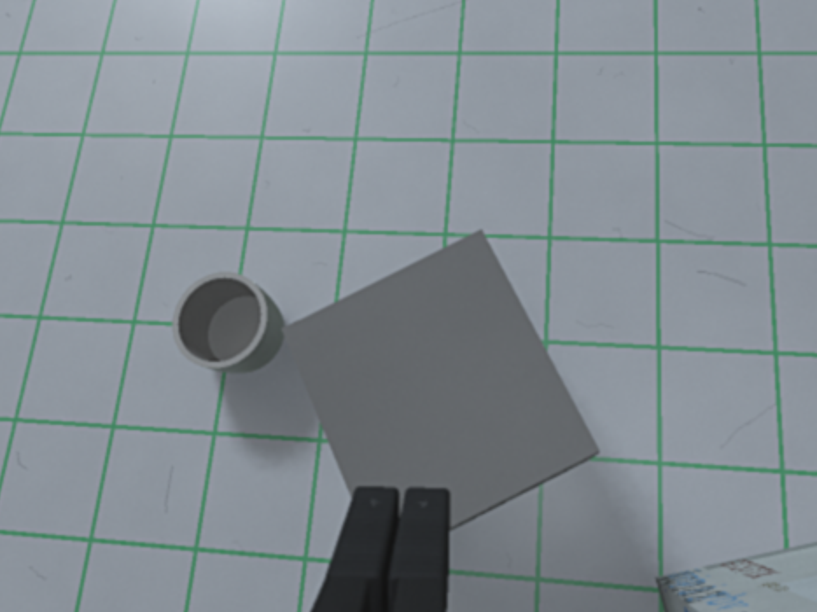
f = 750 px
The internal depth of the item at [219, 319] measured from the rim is 20 millimetres.
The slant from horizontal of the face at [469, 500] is 0 deg.
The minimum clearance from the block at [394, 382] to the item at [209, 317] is 17 millimetres.
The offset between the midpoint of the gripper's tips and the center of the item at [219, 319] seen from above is 100 millimetres.
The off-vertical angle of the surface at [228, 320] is 90 deg.
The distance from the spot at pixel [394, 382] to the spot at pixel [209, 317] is 95 millimetres.
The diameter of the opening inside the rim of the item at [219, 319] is 28 millimetres.
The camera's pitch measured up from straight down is 17 deg.
